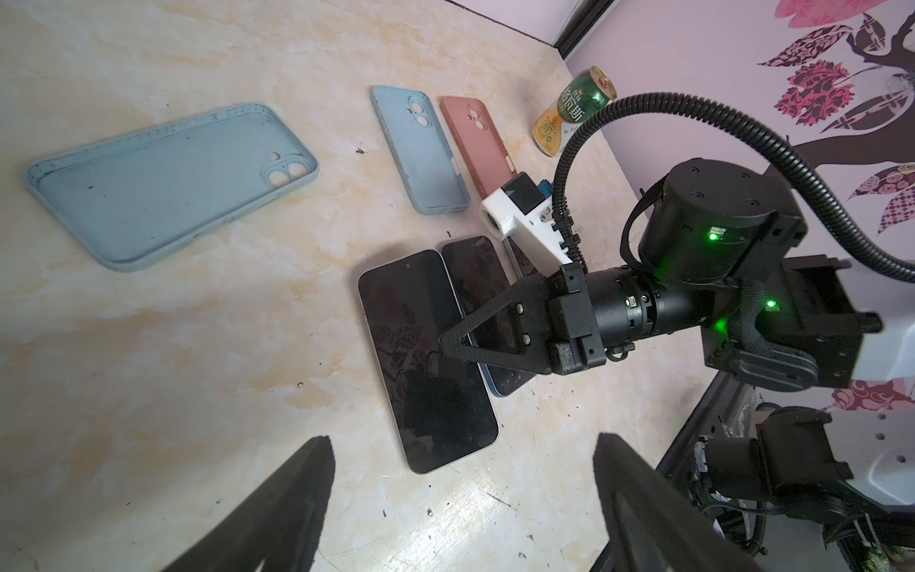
Query: Give the horizontal offset in the image from the fingertips to the pink case located at [468, 120]. In cm, please.
Result: Right: 1.1 centimeters
Query: Is the robot's tool lined up with the light blue case located at [424, 158], allowing 3 centimeters of error?
[A] Yes
[B] No
Result: [B] No
Query: How far ahead, along the approach direction, is the phone located at [436, 386] from the gripper fingers?
[A] 13.0 centimeters
[B] 9.2 centimeters
Result: [A] 13.0 centimeters
Query: Does the end effector need a leftward or rightward shift to align with the phone located at [436, 386]?
[A] right
[B] left
Result: [B] left
Query: What advance is still needed to bring the fingertips level with the light blue case located at [424, 158]?
[A] 106.5 centimeters
[B] 31.1 centimeters
[C] 57.5 centimeters
Result: [B] 31.1 centimeters
